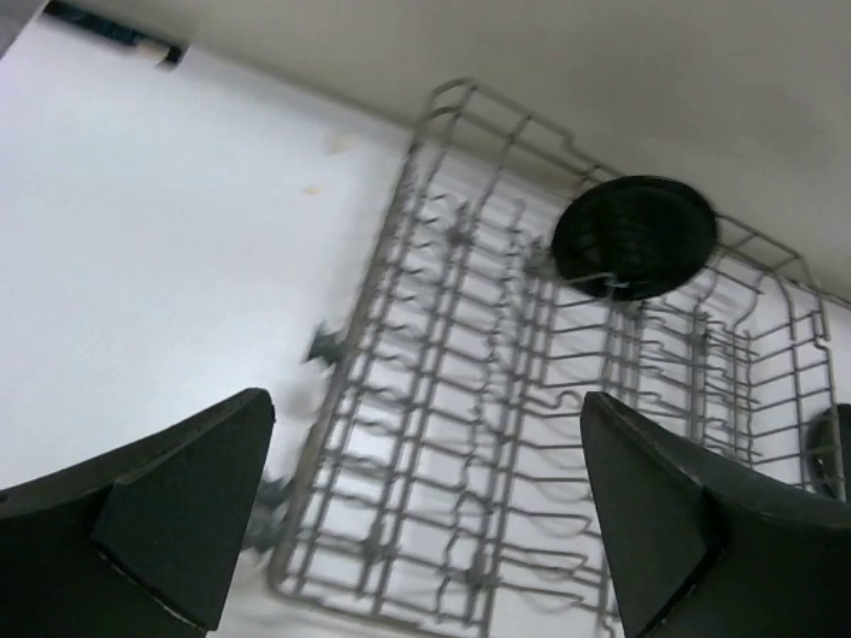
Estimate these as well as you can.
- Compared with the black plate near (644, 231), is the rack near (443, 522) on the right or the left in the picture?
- left
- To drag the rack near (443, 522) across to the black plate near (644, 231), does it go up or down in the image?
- up
